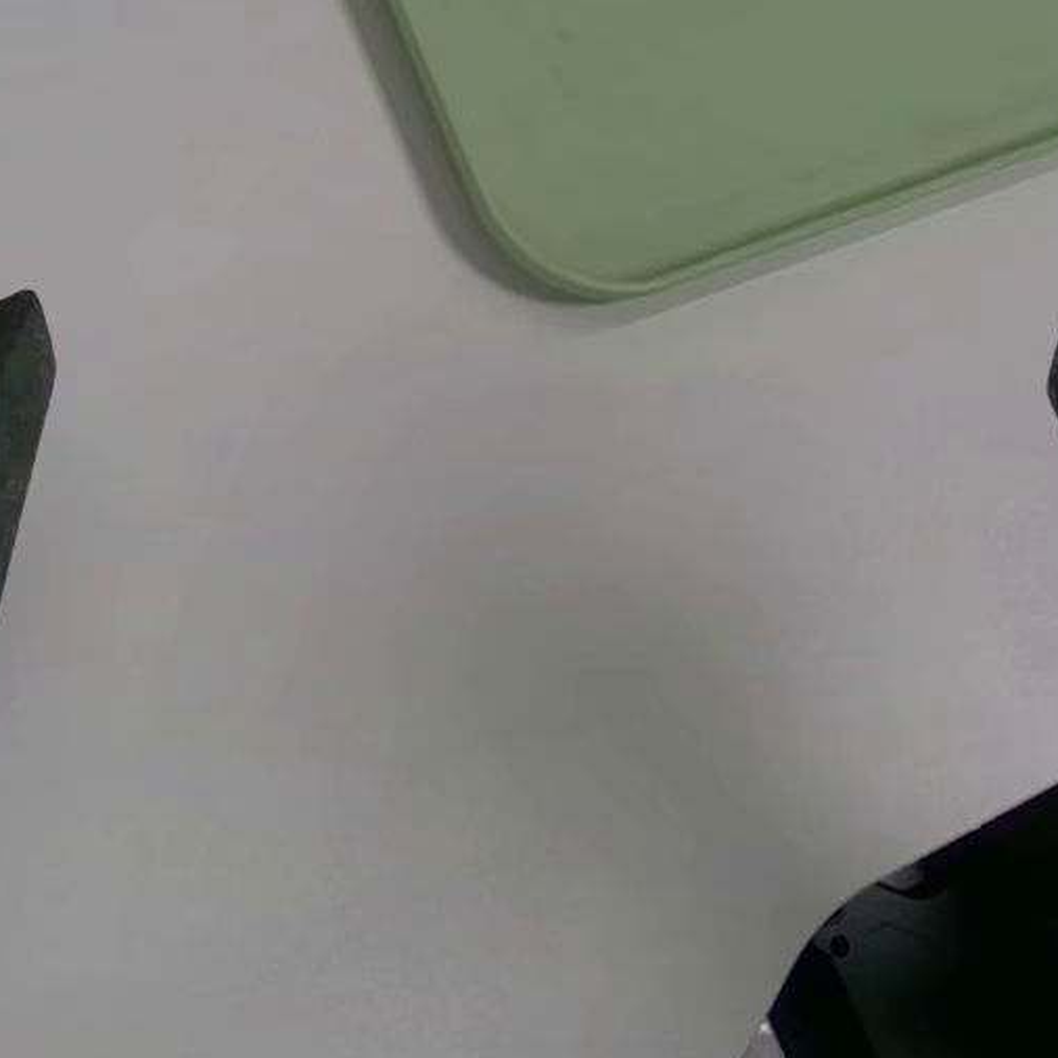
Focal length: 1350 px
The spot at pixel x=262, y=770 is 0 inches above the table.
